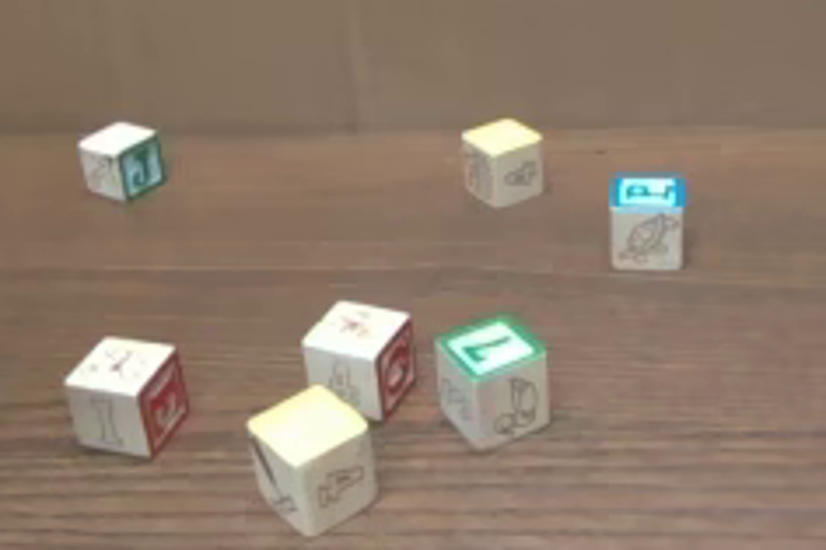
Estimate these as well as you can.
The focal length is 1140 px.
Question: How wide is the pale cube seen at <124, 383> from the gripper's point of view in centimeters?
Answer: 4.4

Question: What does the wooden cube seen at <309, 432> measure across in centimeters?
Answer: 3.8

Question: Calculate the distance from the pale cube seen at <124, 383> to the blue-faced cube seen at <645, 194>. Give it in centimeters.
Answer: 22.7

